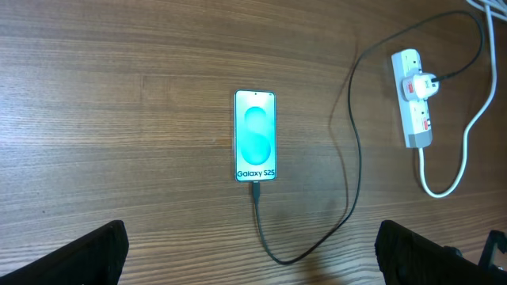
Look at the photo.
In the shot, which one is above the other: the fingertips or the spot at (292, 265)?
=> The fingertips
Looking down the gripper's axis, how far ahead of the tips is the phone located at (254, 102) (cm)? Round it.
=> About 33 centimeters
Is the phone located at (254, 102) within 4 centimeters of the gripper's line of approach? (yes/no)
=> No
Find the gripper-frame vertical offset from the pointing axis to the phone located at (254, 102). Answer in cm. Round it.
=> Down 5 centimeters
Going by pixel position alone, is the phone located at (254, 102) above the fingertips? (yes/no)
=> Yes
